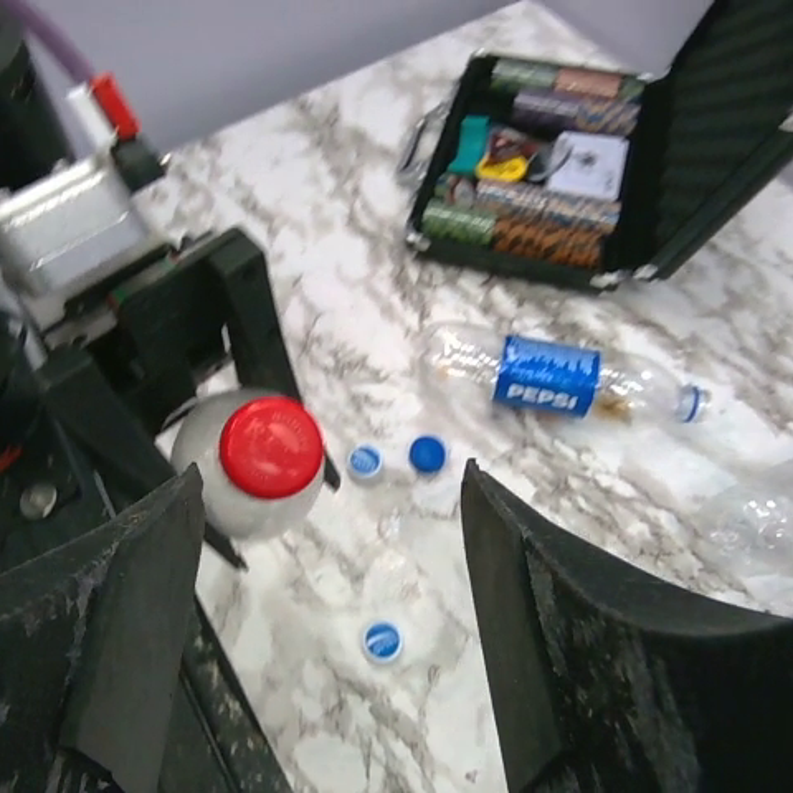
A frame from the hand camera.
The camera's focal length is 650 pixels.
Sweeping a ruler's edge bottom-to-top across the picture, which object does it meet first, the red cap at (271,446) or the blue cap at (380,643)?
the blue cap
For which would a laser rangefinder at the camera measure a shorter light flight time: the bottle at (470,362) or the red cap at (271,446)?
the red cap
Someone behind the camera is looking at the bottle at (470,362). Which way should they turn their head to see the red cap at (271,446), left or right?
left
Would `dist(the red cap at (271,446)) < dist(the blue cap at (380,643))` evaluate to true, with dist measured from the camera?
yes
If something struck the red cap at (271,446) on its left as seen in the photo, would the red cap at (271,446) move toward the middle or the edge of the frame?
the middle
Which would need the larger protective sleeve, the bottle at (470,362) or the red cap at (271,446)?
the bottle
